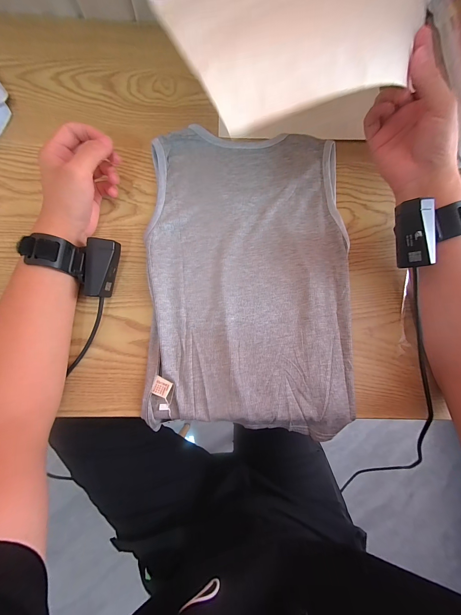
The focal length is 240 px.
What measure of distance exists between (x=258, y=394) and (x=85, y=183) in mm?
315

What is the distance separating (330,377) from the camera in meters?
0.302

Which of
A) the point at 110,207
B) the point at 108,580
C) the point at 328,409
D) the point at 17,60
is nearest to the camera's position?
the point at 328,409

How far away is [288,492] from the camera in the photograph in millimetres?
420

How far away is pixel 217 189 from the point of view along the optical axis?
0.335 m

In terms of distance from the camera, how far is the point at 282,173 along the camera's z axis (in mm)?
341

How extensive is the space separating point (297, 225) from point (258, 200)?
0.064 meters

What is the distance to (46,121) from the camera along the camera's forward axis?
0.349 meters

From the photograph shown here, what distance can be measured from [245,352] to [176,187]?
24.8 centimetres

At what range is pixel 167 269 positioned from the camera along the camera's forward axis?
0.314 metres

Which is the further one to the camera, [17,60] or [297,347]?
[17,60]

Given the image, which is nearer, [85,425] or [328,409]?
[328,409]

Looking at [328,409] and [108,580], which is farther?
[108,580]

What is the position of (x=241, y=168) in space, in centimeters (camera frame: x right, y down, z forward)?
(1.6, -20.3, 34.4)

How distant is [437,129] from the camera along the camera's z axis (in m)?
0.245

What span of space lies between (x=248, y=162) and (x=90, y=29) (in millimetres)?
345

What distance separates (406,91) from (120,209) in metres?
0.357

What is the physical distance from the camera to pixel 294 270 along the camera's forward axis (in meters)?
0.321

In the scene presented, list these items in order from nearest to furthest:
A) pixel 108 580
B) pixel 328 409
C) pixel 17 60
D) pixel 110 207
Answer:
pixel 328 409 < pixel 110 207 < pixel 17 60 < pixel 108 580

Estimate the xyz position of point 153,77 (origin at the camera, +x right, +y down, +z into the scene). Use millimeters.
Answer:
(-119, -355, 364)

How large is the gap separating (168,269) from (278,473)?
415 millimetres

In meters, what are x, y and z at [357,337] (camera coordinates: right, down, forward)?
(0.171, 0.041, 0.317)

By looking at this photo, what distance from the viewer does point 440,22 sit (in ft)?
1.098
